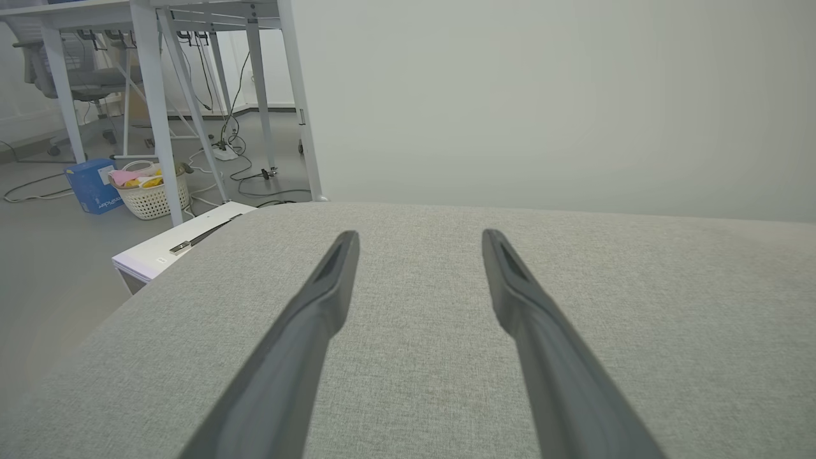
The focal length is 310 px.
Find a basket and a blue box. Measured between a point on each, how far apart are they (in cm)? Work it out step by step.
Basket: pixel (145, 199), depth ≈ 120.4 cm
Blue box: pixel (97, 195), depth ≈ 128.1 cm
Offset in the image plane ≈ 29.2 cm
Depth offset = 128.1 − 120.4 = 7.7 cm
Straight-line distance = √(offset in the image plane² + depth offset²) = √(29.2² + 7.7²) = 30.2 cm
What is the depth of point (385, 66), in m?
0.617
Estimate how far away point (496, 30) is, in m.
0.551
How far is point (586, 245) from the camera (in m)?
0.369
